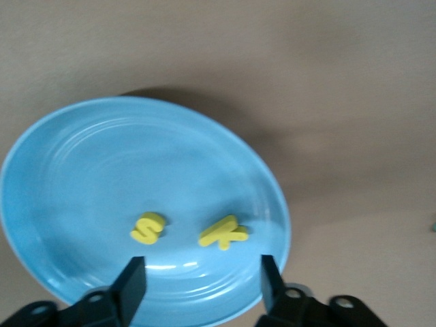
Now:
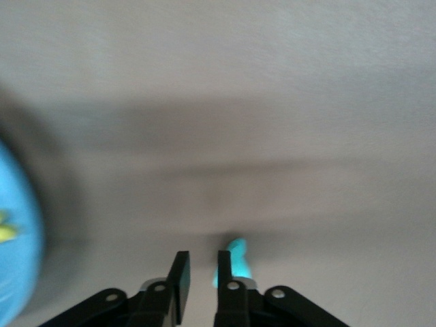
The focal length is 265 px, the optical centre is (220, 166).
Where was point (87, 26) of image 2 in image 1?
[332, 39]
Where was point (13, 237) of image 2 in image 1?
[246, 239]
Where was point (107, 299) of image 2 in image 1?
on the gripper
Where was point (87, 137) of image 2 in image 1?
[316, 142]
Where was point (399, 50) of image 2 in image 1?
out of view
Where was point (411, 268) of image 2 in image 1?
out of view
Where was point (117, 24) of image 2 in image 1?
[362, 33]
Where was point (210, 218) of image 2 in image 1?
[422, 199]
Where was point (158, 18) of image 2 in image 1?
[406, 19]
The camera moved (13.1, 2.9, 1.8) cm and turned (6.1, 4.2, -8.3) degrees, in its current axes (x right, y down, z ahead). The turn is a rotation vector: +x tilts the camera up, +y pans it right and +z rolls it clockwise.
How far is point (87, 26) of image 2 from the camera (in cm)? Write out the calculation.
Same point in image 1: (332, 39)
Lens distortion: small
Without the rotation = (332, 39) rotated by (-6.1, -4.2, 8.3) degrees = (320, 90)
Parallax in x = 320 - 87 = 233 px
Pixels from centre = 320 - 220 = 100 px
Depth = (focal length × move right - pixels from centre × move ahead) / parallax = (265 × 13.1 - 100 × 1.8) / 233 = (3471.5 - 180) / 233 = 3291.5 / 233 = 14.1 cm
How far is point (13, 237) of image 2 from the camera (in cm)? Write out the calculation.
Same point in image 1: (246, 239)
Lens distortion: small
Without the rotation = (246, 239) rotated by (-6.1, -4.2, 8.3) degrees = (214, 272)
Parallax in x = 214 - 13 = 201 px
Pixels from centre = 214 - 220 = -6 px
Depth = (focal length × move right - pixels from centre × move ahead) / parallax = (265 × 13.1 - (-6) × 1.8) / 201 = (3471.5 - (-10.8)) / 201 = 3482.3 / 201 = 17.3 cm
